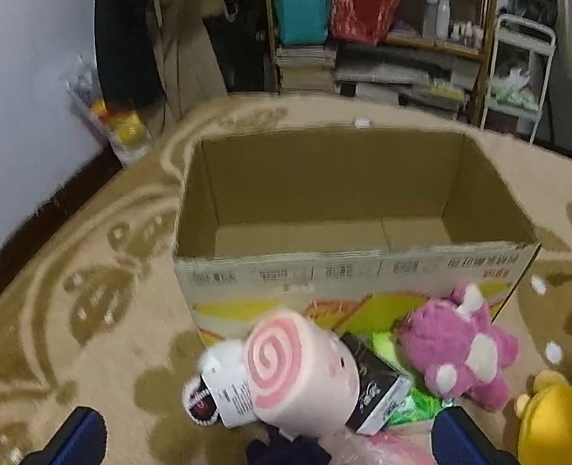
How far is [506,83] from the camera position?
1030 millimetres

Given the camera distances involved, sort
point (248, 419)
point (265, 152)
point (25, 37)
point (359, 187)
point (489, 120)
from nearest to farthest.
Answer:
point (248, 419)
point (265, 152)
point (359, 187)
point (25, 37)
point (489, 120)

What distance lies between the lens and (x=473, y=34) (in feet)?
3.375

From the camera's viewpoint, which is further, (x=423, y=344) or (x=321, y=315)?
(x=321, y=315)

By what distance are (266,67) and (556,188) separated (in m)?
1.030

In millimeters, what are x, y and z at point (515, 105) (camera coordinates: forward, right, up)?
(1014, 713, 427)

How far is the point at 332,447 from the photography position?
21.8 centimetres

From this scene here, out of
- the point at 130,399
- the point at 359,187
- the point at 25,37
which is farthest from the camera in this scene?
the point at 25,37

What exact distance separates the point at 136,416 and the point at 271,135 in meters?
0.254

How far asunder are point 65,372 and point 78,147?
115.9 centimetres

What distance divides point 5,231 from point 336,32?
1.185 metres

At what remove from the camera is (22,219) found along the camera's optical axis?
41.30 inches

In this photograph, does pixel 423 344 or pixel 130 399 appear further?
pixel 130 399

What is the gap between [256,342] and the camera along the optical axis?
24.3cm

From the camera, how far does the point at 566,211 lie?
0.428 metres

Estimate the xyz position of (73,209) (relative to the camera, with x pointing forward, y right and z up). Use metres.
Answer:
(1.231, -0.752, 0.109)

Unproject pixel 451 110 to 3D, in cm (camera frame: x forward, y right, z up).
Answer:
(118.9, 55.7, 43.2)

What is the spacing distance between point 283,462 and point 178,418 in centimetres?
9.4

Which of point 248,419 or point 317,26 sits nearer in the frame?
point 248,419

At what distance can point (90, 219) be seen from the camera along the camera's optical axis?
0.453 metres

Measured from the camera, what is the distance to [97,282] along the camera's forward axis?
368 mm

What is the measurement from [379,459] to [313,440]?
0.048 meters

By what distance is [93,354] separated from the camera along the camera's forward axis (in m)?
0.293
